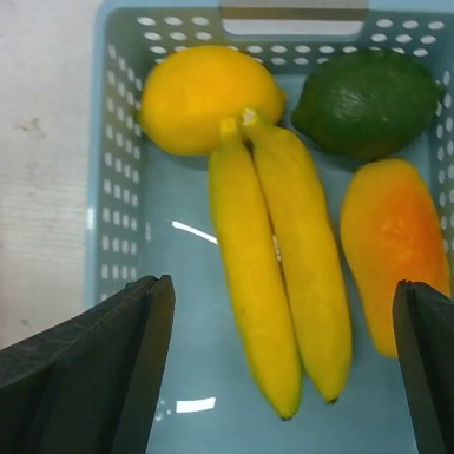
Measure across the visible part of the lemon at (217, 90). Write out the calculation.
True size ≈ 7.9 cm
Endpoints: (141, 127), (265, 68)
Size in pixels = √((265 - 141)² + (127 - 68)²) = 137 px
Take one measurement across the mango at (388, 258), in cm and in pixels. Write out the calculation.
True size ≈ 5.6 cm
Endpoints: (350, 271), (442, 241)
Size in pixels = √((442 - 350)² + (271 - 241)²) = 97 px
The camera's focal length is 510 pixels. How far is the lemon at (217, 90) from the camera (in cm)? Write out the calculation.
Depth = focal length · true size / size in pixels = 510 · 7.9 / 137 = 29.4 cm
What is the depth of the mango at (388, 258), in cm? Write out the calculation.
Depth = focal length · true size / size in pixels = 510 · 5.6 / 97 = 29.4 cm
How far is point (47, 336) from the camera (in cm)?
9.6
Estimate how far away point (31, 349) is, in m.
0.09
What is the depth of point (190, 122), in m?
0.29
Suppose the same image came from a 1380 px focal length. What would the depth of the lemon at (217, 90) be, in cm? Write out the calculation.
Depth = focal length · true size / size in pixels = 1380 · 7.9 / 137 = 79.6 cm
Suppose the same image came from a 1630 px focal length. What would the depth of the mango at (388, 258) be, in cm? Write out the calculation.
Depth = focal length · true size / size in pixels = 1630 · 5.6 / 97 = 94.1 cm
